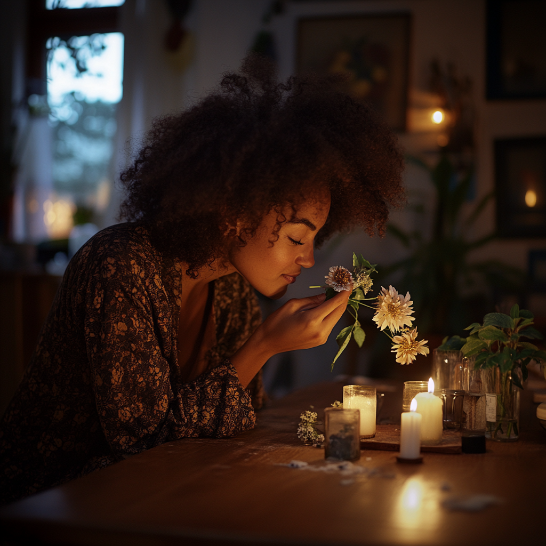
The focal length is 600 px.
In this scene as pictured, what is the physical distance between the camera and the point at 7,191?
14.1 feet

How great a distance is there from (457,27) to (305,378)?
8.95 feet

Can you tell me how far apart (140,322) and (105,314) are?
0.22 feet

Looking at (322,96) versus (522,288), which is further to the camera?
(522,288)

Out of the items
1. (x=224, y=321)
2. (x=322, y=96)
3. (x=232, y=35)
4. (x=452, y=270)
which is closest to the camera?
(x=322, y=96)

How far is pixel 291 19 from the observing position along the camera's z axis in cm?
444

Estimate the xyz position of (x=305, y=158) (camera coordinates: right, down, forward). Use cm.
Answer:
(7, -24, 125)

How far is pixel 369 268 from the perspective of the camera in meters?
1.29

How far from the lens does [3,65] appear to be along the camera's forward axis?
15.4 feet

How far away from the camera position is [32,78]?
193 inches

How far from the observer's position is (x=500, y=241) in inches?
164

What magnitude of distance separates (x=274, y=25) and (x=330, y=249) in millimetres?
1735

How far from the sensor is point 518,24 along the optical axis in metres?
4.08

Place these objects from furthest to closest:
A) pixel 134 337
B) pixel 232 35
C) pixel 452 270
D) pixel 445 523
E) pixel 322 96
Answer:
pixel 232 35
pixel 452 270
pixel 322 96
pixel 134 337
pixel 445 523

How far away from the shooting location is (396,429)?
3.97 ft

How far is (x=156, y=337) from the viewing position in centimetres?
124

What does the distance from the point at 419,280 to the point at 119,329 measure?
9.35 ft

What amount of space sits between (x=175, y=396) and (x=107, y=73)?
4.01 meters

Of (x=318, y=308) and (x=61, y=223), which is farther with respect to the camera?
(x=61, y=223)

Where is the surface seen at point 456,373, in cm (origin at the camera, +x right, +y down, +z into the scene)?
(38, 21, 125)

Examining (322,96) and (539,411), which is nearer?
(539,411)

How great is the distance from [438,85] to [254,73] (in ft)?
10.3

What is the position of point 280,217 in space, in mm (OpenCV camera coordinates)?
(16, -121, 1316)
